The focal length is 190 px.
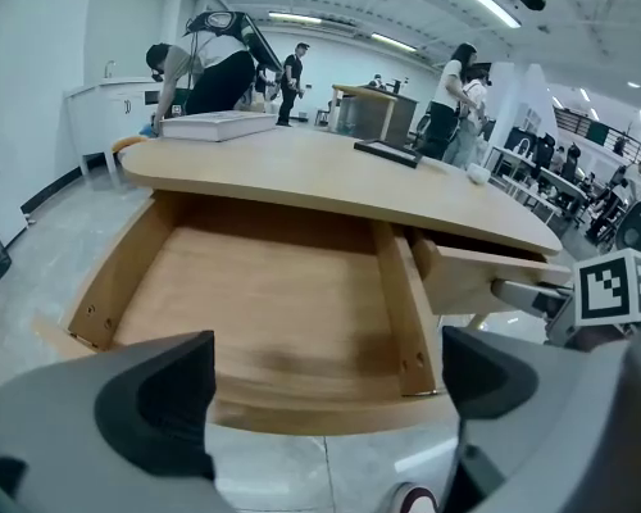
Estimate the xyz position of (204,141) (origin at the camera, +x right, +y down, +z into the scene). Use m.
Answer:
(-0.225, -0.213, 0.305)

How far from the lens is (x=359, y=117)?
48.99 inches

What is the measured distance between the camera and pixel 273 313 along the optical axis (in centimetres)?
21.6

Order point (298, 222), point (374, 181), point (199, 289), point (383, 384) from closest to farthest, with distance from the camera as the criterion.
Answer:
point (383, 384), point (199, 289), point (374, 181), point (298, 222)

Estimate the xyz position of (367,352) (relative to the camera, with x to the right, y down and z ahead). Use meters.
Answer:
(0.050, 0.106, 0.200)

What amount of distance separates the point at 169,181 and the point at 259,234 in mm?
144

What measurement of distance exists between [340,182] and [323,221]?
0.375ft

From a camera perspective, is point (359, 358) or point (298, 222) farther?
point (298, 222)

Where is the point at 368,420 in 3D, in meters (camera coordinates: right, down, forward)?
(0.027, 0.100, 0.098)

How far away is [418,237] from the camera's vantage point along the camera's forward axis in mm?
225

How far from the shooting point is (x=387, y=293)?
0.239 metres

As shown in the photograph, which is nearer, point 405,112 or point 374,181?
point 374,181

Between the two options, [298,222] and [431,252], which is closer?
[431,252]

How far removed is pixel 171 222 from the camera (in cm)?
25.7

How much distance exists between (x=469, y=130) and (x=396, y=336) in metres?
3.094

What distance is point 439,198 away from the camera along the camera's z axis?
0.839ft

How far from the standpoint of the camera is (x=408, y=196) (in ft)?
0.765

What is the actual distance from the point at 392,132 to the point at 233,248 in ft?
5.408

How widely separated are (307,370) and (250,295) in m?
0.105

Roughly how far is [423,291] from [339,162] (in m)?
0.239

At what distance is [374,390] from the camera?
0.173 metres

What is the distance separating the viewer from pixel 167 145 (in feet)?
0.900

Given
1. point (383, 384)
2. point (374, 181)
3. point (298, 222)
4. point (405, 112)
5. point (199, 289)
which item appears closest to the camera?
point (383, 384)
